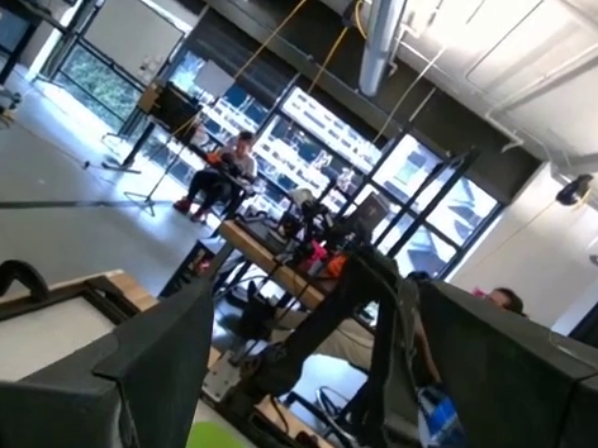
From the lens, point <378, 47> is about 3693 mm away.
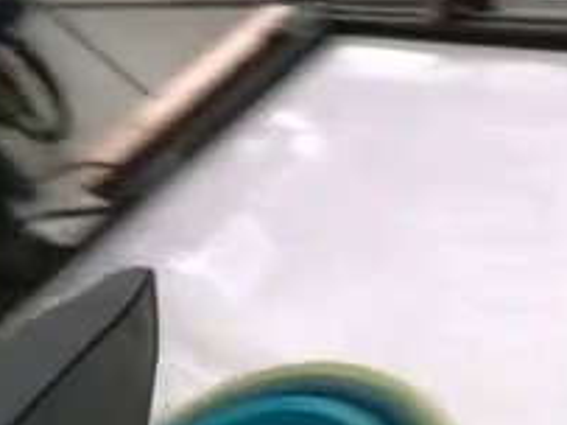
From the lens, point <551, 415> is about 425 mm away.
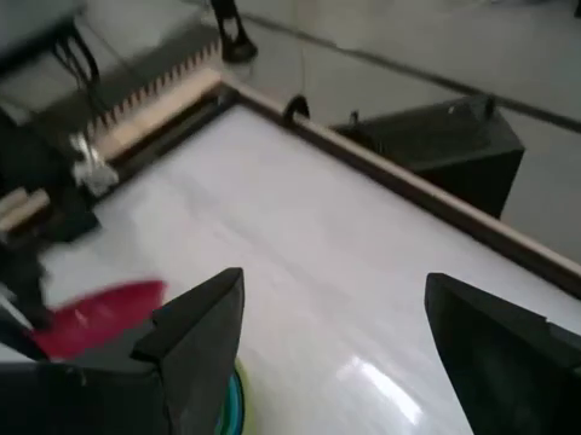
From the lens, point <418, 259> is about 520 mm away.
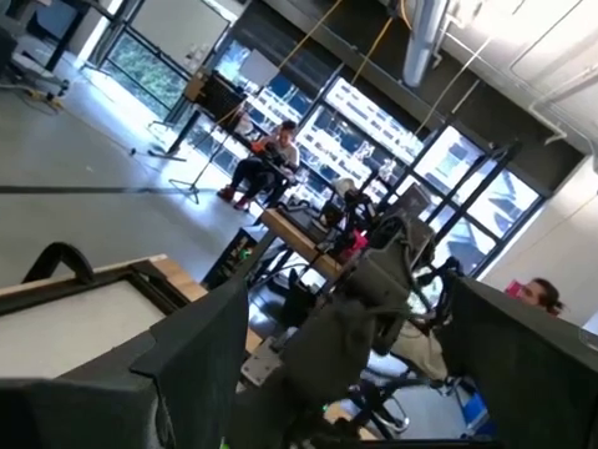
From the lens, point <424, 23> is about 3349 mm away.
